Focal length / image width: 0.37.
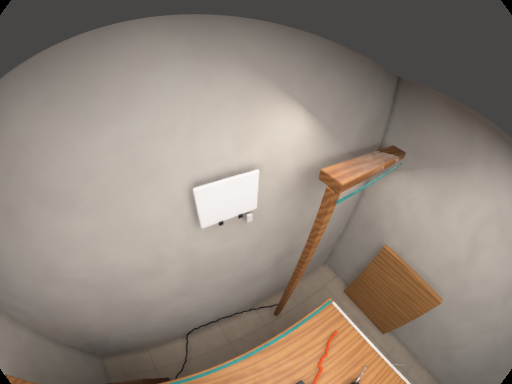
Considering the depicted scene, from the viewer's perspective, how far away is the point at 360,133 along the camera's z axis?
3.353ft

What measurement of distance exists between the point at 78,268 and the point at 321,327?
1.510 meters

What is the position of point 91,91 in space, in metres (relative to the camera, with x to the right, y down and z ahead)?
(-0.405, -0.247, 0.286)

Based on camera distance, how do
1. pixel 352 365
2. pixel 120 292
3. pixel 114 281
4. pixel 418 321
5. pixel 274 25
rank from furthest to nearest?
pixel 418 321 → pixel 352 365 → pixel 120 292 → pixel 114 281 → pixel 274 25

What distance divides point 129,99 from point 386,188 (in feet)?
5.813

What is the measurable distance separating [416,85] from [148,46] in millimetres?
1560

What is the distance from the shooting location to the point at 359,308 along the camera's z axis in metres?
1.777

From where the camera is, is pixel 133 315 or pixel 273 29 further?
pixel 133 315

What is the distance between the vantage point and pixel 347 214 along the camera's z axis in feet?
5.635

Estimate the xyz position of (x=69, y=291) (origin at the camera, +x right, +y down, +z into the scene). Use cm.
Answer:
(-91.9, 49.1, 49.5)

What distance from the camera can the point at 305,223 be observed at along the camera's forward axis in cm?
126.3

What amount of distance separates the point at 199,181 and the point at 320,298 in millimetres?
2126

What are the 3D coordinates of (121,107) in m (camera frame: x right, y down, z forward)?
(-0.344, -0.216, 0.359)

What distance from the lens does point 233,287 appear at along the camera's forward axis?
1272mm

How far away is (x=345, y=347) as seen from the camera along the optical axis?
35.83 inches

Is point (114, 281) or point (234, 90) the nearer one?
point (234, 90)

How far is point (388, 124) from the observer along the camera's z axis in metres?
1.167

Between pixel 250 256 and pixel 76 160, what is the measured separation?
1023 mm

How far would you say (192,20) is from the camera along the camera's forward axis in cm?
31.7

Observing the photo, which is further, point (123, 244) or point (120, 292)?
point (120, 292)

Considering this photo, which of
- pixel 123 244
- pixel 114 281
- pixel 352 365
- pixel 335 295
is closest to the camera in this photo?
pixel 123 244

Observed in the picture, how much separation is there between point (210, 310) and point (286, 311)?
3.132 ft

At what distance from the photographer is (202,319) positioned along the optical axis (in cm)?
139.8
